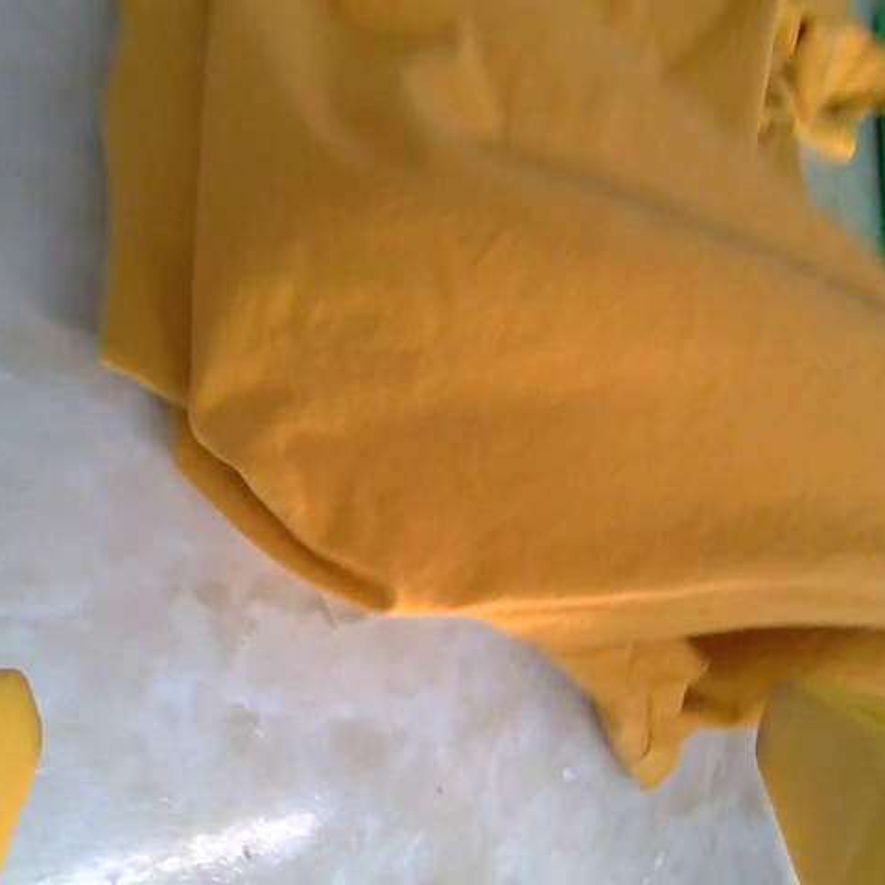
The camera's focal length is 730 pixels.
### Fingertips: closer than 20 cm to the t-shirt at (550, 424)? True or false?
true

